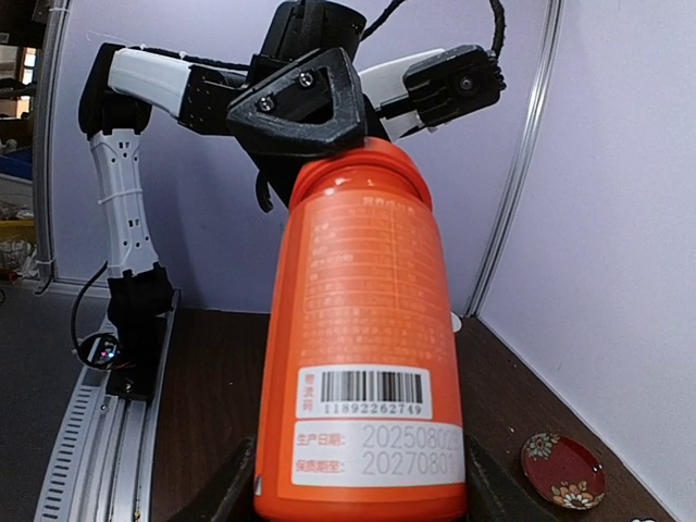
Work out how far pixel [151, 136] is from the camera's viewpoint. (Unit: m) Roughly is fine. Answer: About 0.57 metres from the camera.
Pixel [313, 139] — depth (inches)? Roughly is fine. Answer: 5 inches or so.
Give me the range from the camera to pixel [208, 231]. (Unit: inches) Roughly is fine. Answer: 27 inches or so.
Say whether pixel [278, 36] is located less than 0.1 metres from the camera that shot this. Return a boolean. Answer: False
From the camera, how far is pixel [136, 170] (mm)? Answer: Roughly 425 millimetres from the viewpoint.
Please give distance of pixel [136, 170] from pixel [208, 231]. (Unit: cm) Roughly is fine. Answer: About 26 centimetres, straight-line.
